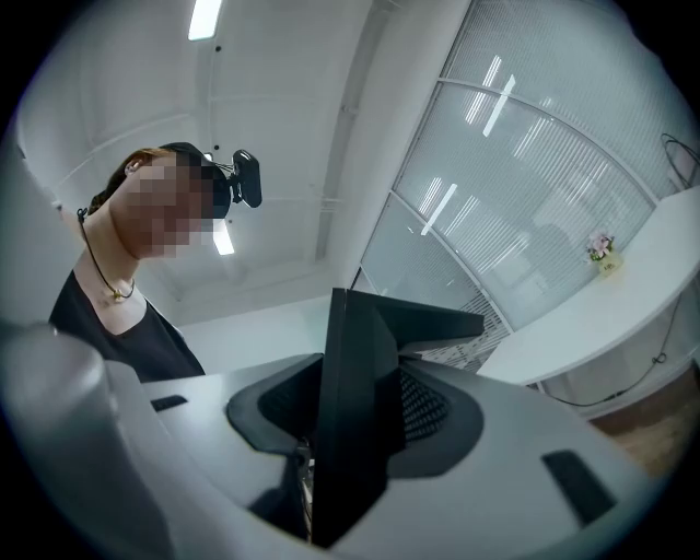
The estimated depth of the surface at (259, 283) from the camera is 115.9 inches.
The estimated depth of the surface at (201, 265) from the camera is 86.8 inches.
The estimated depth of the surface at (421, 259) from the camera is 53.9 inches.
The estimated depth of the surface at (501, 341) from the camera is 32.1 inches.
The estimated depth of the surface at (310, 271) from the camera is 130.2 inches.
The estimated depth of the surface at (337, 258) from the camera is 117.5 inches.
